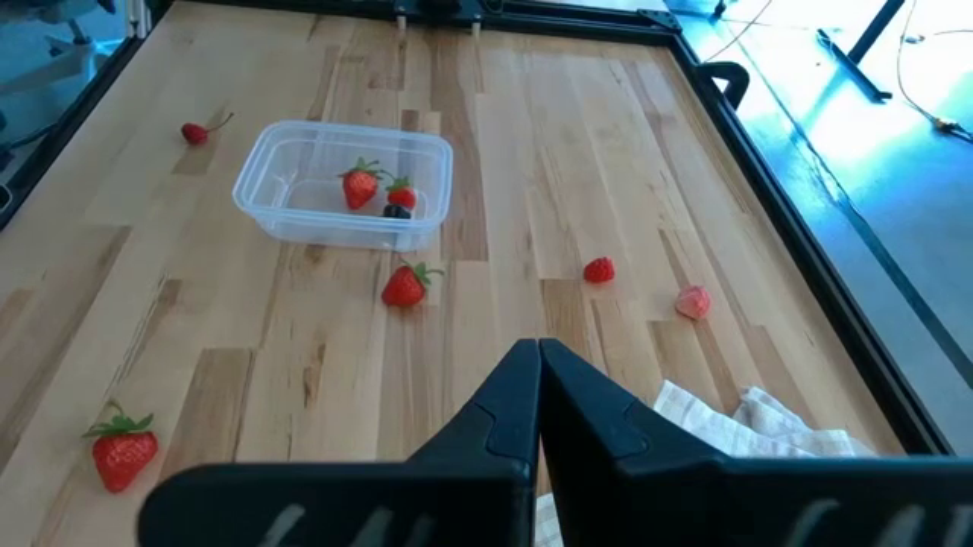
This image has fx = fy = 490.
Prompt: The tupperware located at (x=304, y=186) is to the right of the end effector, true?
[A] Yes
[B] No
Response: B

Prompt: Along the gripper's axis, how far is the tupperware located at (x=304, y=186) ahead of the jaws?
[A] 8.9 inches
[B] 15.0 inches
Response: B

